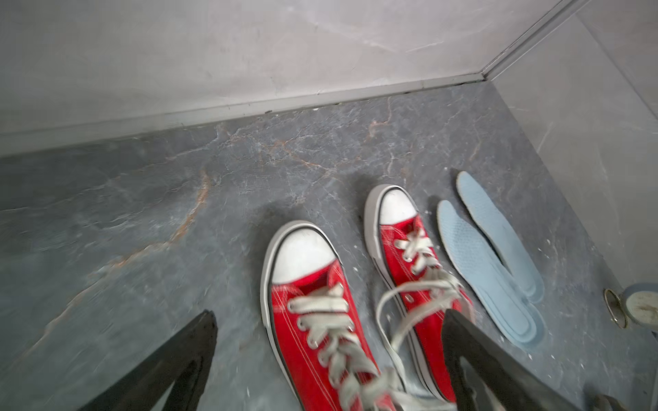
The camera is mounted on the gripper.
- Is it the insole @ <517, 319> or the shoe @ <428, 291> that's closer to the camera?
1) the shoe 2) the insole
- 1
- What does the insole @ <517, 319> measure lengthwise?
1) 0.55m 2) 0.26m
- 2
